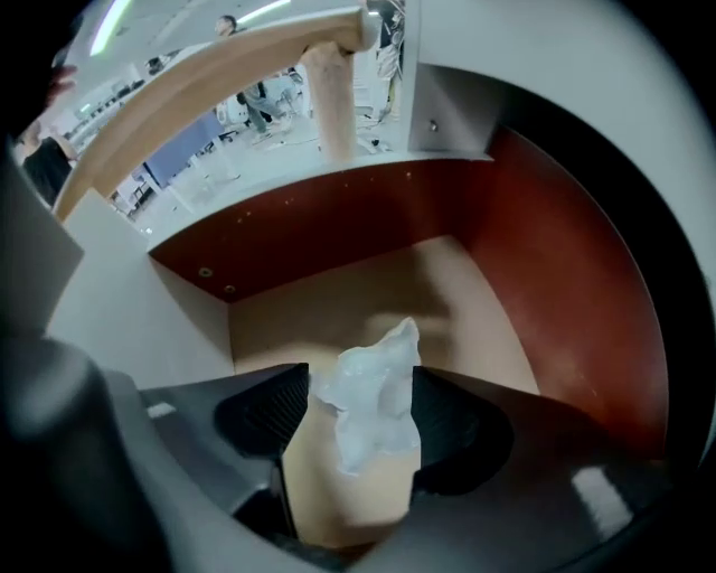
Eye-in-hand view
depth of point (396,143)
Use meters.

I'd estimate 1.282 meters.

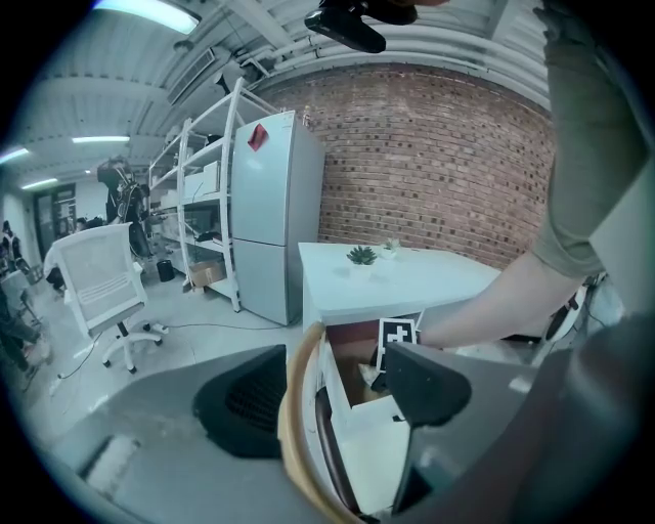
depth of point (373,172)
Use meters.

I'd estimate 1.149 meters.

